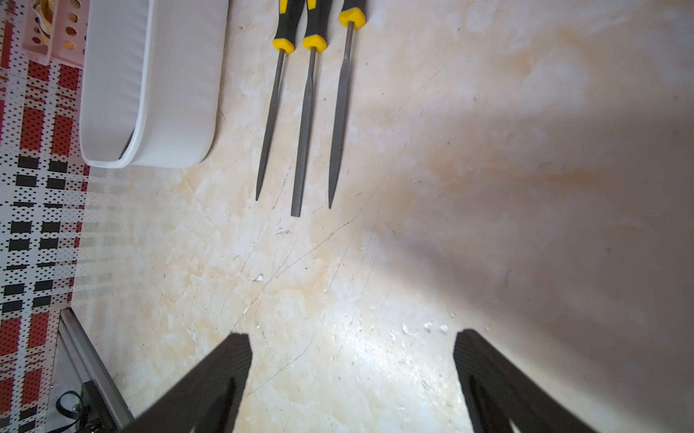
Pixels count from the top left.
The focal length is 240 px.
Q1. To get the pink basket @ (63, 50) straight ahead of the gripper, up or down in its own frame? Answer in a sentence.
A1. In gripper coordinates, pointing straight at the pink basket @ (63, 50) requires the gripper to move up.

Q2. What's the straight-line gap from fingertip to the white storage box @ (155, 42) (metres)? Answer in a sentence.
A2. The white storage box @ (155, 42) lies roughly 0.241 metres from the fingertips.

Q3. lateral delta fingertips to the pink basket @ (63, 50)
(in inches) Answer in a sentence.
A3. The lateral offset of the pink basket @ (63, 50) from the gripper fingertips is 13.0 inches left.

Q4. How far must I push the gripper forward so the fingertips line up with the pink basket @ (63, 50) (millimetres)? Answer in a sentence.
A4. The forward offset of the pink basket @ (63, 50) from the gripper's fingertips along the approach axis is 261 millimetres.

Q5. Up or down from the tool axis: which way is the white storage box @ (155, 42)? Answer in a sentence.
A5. To aim directly at the white storage box @ (155, 42), the end effector must shift, in its own frame, up.

